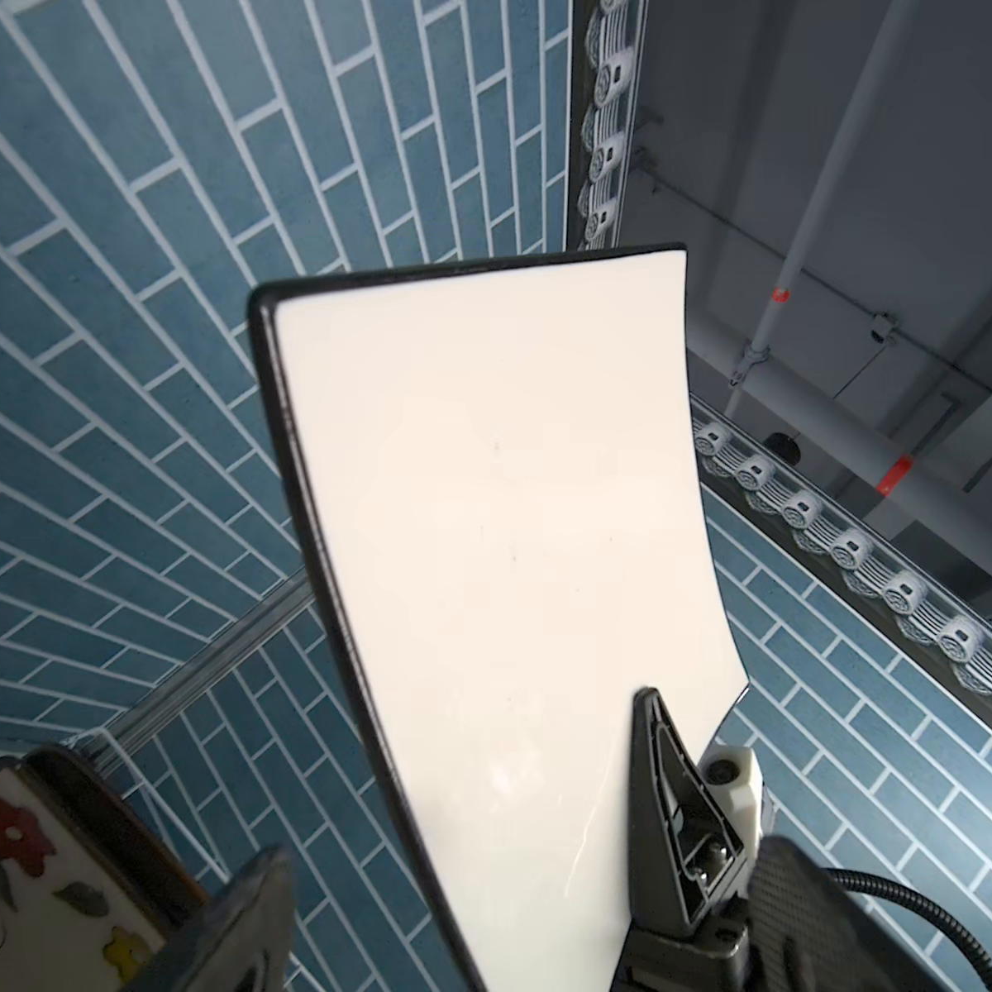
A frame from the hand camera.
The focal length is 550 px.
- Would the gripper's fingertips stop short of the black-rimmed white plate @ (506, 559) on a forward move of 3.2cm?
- Yes.
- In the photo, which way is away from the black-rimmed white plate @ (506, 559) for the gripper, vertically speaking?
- Down.
